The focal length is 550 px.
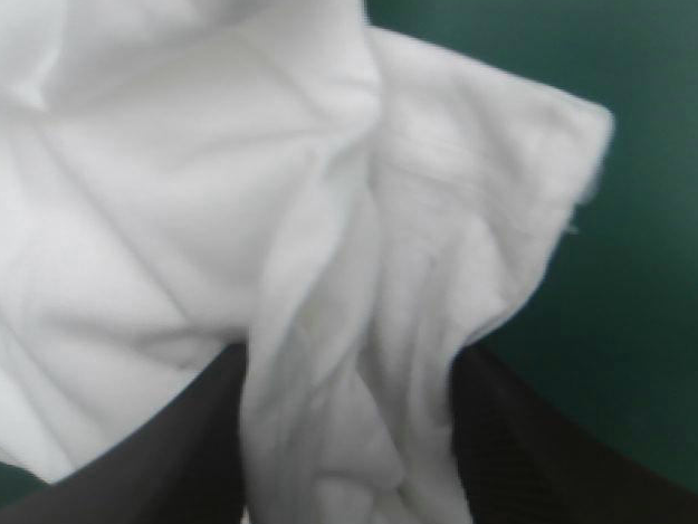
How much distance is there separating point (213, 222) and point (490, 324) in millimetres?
59

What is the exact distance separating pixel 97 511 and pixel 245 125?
70 mm

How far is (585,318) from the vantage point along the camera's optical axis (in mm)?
112

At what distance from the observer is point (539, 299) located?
0.374 ft

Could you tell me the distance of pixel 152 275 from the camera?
117 millimetres

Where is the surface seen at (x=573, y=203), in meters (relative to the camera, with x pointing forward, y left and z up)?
(0.104, -0.042, 0.011)

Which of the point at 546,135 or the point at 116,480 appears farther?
the point at 546,135

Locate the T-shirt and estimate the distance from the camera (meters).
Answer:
[156, 197], 0.111 meters

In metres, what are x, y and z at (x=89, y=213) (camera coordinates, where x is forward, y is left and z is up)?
(0.118, 0.055, 0.010)

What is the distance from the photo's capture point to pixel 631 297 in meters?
0.108

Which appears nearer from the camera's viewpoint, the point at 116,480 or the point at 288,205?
the point at 116,480

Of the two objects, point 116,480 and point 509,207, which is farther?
point 509,207

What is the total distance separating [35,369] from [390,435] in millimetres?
84

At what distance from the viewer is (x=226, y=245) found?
0.366 ft

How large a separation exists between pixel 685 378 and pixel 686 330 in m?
0.010

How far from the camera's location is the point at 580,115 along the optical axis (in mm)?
100

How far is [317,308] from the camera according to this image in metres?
0.113

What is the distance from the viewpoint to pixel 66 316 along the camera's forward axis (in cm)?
12.1
